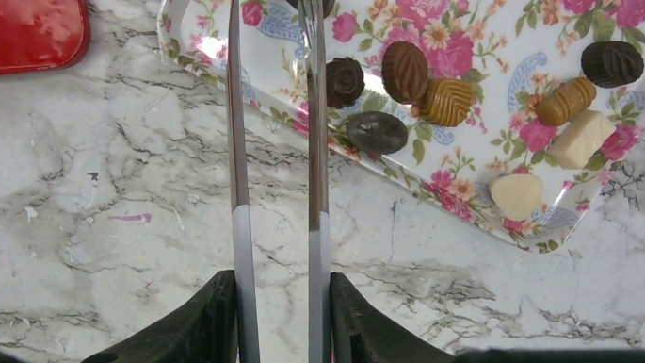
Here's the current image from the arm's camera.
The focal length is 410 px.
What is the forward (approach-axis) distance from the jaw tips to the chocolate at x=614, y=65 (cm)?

~15.4 centimeters

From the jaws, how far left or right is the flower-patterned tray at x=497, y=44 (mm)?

128 millimeters right

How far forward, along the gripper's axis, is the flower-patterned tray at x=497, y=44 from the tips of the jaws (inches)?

~6.5 inches

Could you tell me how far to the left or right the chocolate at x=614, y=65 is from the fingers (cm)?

19.9 centimeters right

